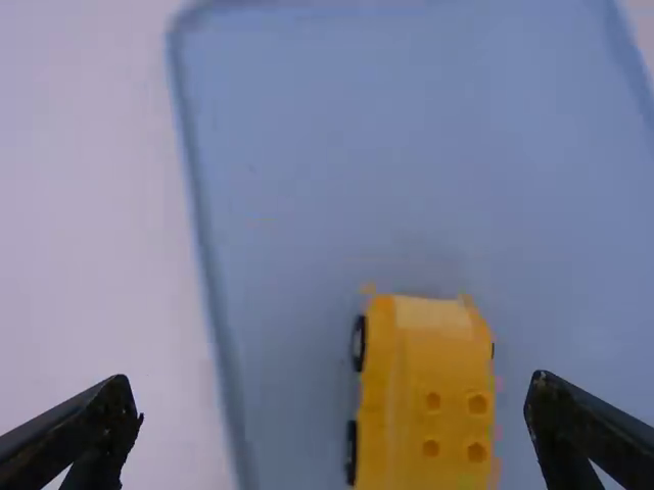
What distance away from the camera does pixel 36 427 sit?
6.8cm

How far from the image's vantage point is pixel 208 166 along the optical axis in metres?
0.211

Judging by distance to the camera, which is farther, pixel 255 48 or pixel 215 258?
pixel 255 48

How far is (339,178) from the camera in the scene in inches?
8.38

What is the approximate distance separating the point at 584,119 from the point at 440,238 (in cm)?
11.0

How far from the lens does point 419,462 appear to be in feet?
0.433

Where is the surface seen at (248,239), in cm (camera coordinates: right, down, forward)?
(-4.0, -0.5, 20.5)

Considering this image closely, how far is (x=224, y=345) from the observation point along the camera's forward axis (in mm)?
195

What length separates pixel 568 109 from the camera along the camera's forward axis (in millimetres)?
224

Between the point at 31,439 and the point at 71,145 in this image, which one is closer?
the point at 31,439

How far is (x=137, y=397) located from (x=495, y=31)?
0.278 m

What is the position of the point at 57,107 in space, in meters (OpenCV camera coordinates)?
(-0.149, -0.078, 0.218)

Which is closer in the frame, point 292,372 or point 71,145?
point 292,372

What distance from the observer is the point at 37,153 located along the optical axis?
212mm

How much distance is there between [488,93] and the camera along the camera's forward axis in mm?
225

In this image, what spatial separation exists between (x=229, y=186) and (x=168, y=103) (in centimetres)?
6.1

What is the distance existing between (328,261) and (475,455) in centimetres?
10.7

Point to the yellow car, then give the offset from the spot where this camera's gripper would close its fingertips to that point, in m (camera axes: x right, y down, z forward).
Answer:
(429,357), offset (0.035, 0.003, 0.046)
